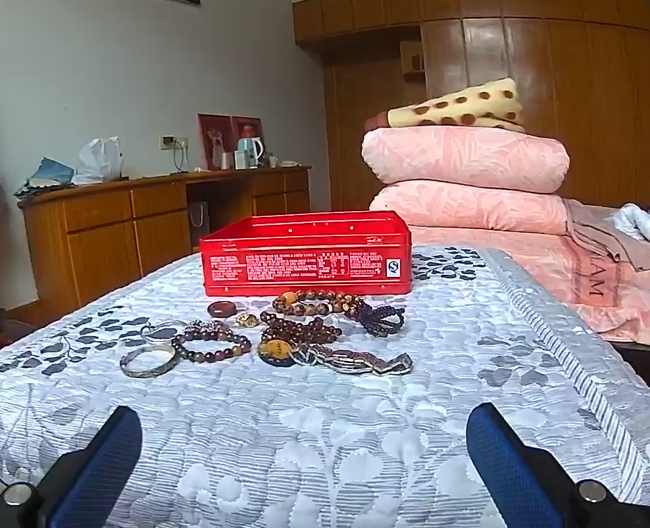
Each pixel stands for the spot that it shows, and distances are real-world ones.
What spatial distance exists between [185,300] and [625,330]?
0.964 metres

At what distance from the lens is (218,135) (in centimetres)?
294.3

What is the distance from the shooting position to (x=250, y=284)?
0.459 metres

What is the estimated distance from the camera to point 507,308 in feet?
1.243

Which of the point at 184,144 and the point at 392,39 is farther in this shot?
the point at 392,39

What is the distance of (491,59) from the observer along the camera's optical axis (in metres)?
3.065

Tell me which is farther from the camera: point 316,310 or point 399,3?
point 399,3

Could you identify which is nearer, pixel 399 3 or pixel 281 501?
pixel 281 501

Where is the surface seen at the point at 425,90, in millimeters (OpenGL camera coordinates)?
(989, 1705, -3627)

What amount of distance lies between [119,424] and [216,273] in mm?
379

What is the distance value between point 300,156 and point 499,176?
10.448ft

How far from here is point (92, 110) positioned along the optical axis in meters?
1.947

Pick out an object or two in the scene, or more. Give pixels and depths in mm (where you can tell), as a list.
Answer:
- silver pendant necklace (357,361)
- white-and-grey leaf-patterned quilt (337,468): 177 mm
- red tin box (307,254): 445 mm
- dark red ring (220,308)

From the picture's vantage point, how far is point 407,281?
445mm

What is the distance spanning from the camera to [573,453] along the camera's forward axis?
6.36 inches

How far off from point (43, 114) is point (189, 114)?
115.3 cm

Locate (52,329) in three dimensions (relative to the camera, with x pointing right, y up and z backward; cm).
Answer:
(-29.3, -6.7, -36.2)

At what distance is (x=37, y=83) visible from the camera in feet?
5.226
